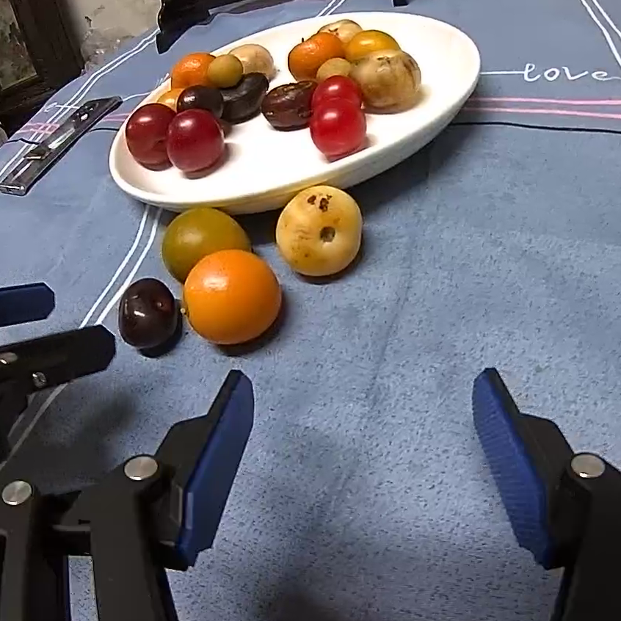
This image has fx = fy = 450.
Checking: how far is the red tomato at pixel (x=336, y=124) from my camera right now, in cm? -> Roughly 23.0 centimetres from the viewpoint.
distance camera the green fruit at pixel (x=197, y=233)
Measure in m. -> 0.187 metres or so.
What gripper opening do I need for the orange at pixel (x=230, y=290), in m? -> I'd estimate 0.038 metres.
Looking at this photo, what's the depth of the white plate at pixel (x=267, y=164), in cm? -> Roughly 25.9 centimetres from the viewpoint.
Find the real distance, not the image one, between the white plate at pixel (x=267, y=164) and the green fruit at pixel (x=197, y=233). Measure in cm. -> Straight line: 8.7 centimetres.
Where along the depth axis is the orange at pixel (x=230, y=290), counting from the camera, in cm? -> 16.1 centimetres, roughly.
